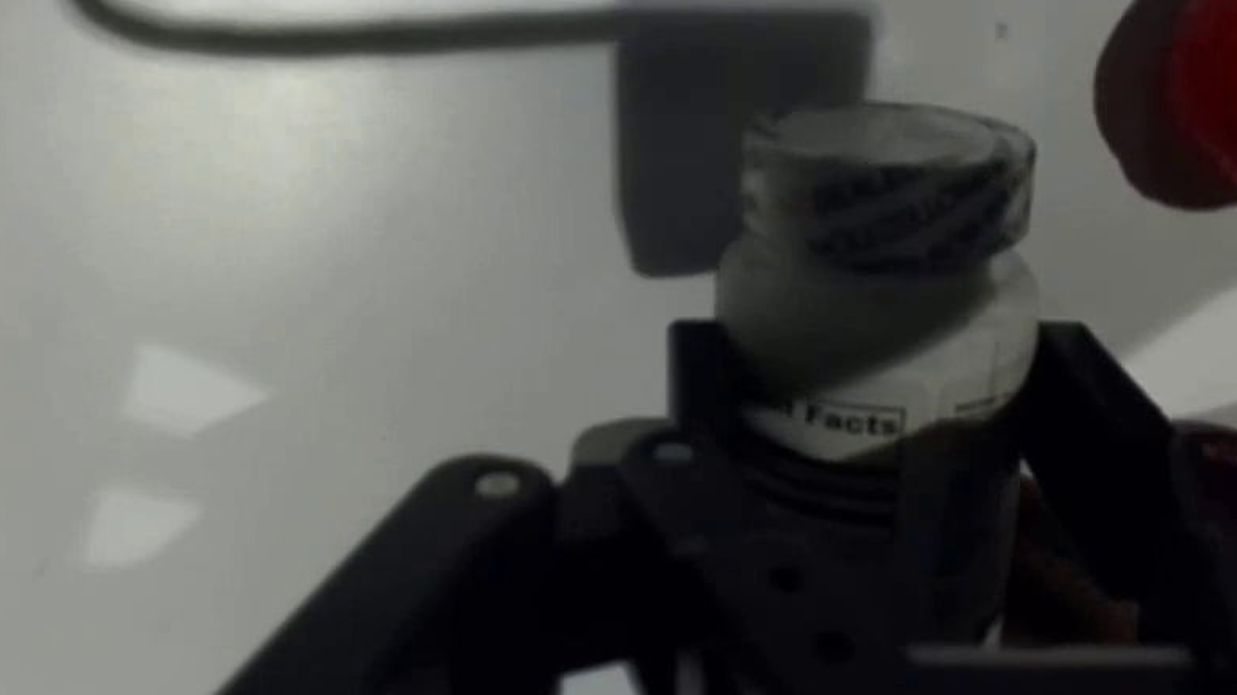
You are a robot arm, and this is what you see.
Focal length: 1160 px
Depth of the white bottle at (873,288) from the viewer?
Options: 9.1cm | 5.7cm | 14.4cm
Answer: 14.4cm
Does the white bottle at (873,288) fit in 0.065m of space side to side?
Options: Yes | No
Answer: Yes
